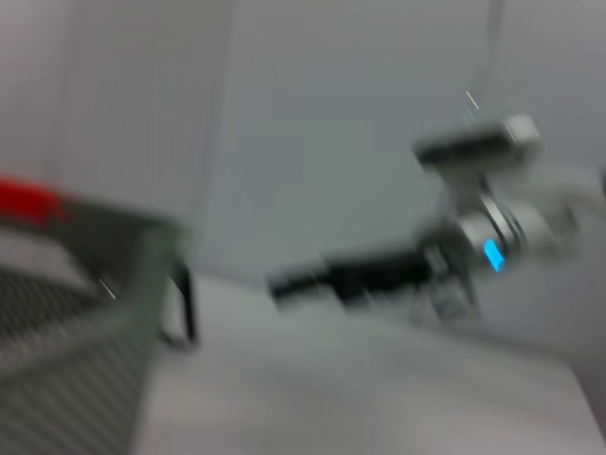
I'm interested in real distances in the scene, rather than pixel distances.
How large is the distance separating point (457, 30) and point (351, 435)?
596mm

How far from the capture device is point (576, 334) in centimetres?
80.5

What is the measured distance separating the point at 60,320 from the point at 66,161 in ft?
0.921

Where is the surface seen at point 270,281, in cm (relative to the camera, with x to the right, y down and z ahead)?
(-4.4, 8.2, 94.2)

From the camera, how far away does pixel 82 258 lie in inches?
15.66

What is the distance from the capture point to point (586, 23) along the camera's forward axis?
796mm

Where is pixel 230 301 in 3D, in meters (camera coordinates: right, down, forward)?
(-0.109, 0.116, 0.947)

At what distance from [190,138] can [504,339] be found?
0.540m

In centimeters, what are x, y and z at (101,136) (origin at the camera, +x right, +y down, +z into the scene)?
(-22.7, -11.1, 67.7)

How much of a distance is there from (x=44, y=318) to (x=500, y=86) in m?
0.685

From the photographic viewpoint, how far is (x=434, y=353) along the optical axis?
849mm

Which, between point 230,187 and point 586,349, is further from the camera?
point 230,187

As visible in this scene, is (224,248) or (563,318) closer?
(563,318)

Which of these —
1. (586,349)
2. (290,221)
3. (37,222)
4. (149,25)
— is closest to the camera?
(37,222)

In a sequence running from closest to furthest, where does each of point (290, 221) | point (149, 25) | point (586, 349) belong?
1. point (149, 25)
2. point (586, 349)
3. point (290, 221)

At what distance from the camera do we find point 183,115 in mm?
815

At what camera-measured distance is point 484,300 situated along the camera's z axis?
84.1 centimetres

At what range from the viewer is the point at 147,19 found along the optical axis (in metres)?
0.691

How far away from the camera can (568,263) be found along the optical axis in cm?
80.7

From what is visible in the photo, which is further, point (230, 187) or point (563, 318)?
point (230, 187)

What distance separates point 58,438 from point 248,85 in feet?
2.541

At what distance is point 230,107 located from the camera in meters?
0.952

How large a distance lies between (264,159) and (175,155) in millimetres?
170
